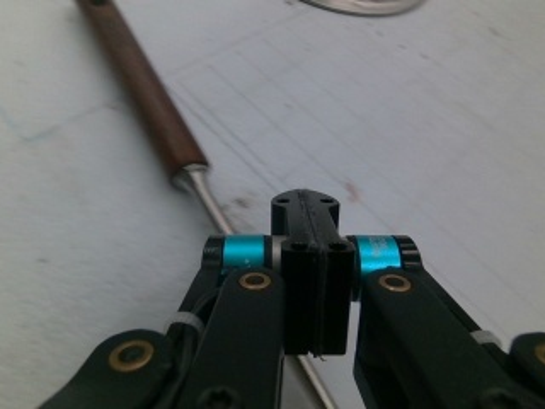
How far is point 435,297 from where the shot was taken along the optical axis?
0.07 m

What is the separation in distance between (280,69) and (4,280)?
0.502 ft

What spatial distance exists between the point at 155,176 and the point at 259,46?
10.0 cm

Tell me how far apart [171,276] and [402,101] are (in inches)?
5.95

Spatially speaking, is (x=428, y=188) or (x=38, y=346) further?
(x=428, y=188)

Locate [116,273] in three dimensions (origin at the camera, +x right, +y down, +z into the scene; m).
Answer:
(-0.053, 0.024, 0.125)

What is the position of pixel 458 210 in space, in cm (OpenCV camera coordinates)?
(8.5, 0.3, 16.9)

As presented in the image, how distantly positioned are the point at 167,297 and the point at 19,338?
44 millimetres

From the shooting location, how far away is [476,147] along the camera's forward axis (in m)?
0.19

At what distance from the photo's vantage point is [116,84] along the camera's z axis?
0.550 feet

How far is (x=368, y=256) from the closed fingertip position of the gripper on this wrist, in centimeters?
3.6

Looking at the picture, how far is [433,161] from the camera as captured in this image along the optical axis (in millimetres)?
182

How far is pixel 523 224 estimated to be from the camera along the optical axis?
172mm

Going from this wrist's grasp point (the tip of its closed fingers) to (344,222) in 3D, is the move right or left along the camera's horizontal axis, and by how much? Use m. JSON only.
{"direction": "right", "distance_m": 0.022}

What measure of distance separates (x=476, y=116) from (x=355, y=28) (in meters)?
0.09

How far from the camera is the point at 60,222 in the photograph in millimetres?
130

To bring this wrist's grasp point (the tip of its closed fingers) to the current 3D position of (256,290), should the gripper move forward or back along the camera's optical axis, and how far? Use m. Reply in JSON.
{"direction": "back", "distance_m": 0.046}

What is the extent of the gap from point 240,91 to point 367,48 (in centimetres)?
8.9

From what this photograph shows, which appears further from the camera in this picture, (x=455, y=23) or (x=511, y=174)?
(x=455, y=23)

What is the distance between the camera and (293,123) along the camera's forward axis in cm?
17.7

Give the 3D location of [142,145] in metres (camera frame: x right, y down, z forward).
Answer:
(-0.054, -0.025, 0.153)

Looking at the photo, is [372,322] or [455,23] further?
[455,23]

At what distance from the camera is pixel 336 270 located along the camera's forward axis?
76mm

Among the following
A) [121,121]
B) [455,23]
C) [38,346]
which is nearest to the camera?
[38,346]

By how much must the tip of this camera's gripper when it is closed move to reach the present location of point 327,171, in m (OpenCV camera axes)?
(0.017, -0.022, 0.052)

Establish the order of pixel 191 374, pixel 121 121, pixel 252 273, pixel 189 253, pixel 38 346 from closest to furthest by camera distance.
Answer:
pixel 191 374
pixel 252 273
pixel 38 346
pixel 189 253
pixel 121 121

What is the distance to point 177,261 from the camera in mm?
131
